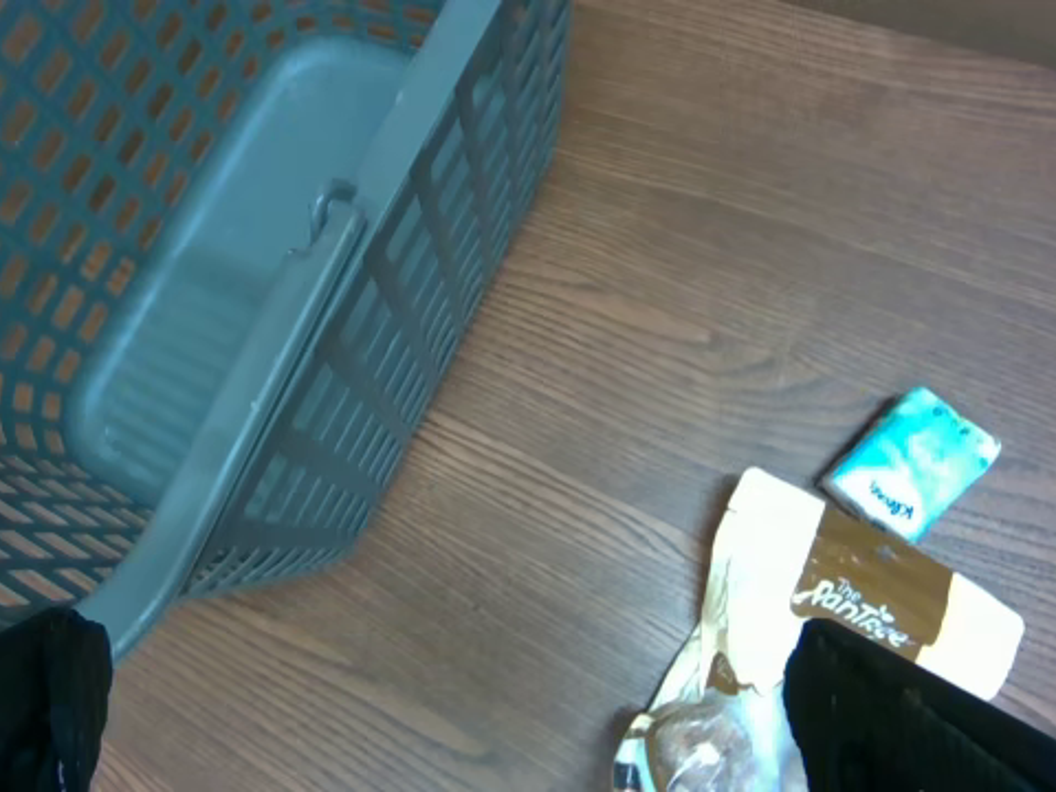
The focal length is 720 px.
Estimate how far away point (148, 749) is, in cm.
44.4
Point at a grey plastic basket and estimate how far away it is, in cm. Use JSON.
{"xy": [126, 221], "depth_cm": 47.2}
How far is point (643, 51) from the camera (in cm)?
51.4
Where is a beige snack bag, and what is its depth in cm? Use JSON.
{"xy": [806, 564], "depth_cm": 35.9}
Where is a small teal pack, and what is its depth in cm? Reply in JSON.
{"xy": [925, 452], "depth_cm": 37.7}
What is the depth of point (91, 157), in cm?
43.4
